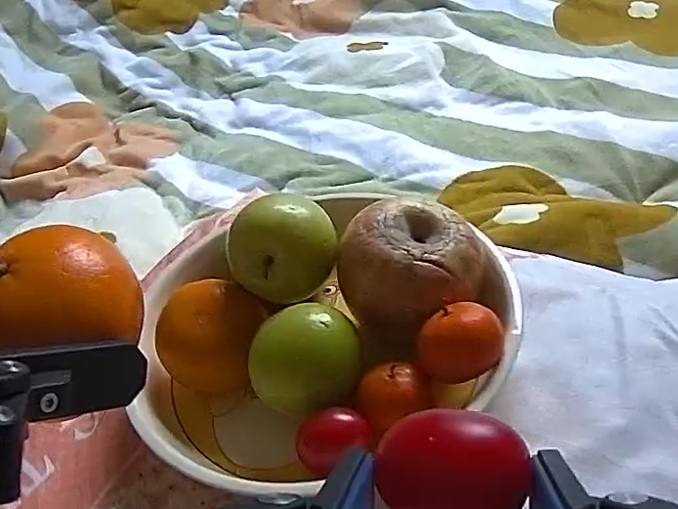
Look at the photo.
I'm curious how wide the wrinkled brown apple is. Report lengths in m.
0.069 metres
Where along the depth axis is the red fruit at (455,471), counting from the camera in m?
0.134 metres
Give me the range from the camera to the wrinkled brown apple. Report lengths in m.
0.333 metres
